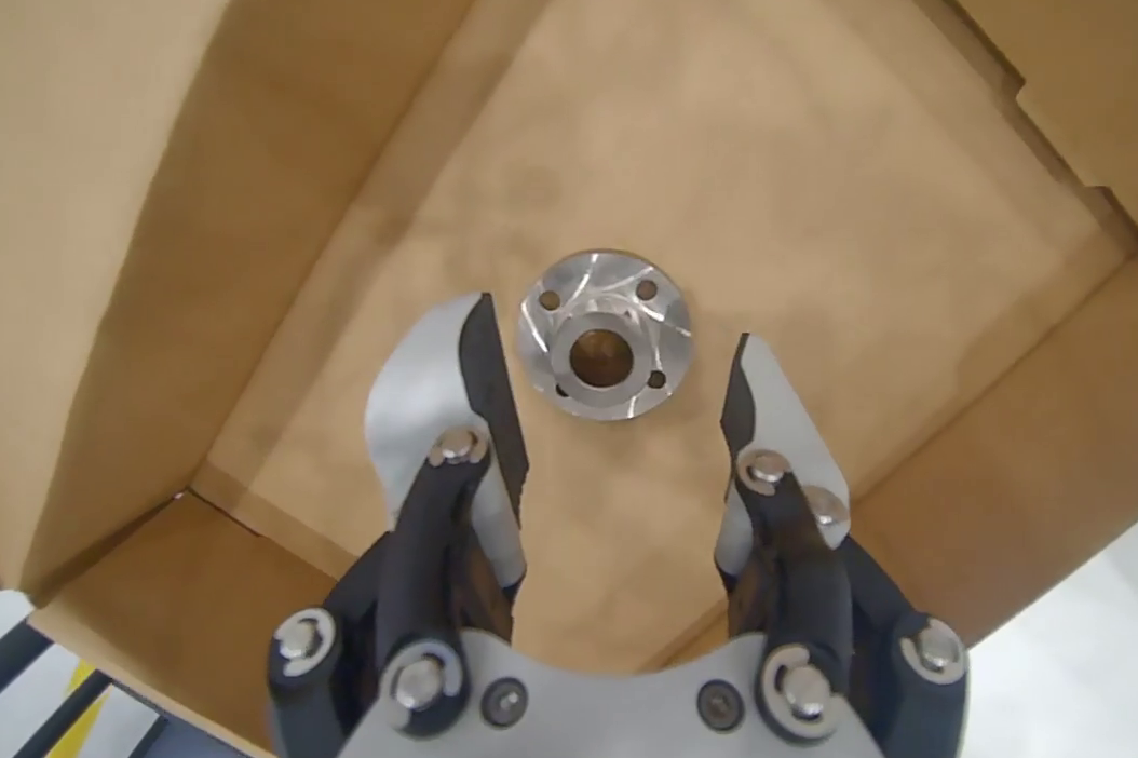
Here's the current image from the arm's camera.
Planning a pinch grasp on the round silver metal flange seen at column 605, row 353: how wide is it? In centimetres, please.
5.3cm

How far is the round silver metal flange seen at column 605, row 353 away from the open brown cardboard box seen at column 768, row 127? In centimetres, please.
8.0cm

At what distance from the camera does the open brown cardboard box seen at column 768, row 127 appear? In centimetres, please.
14.3cm

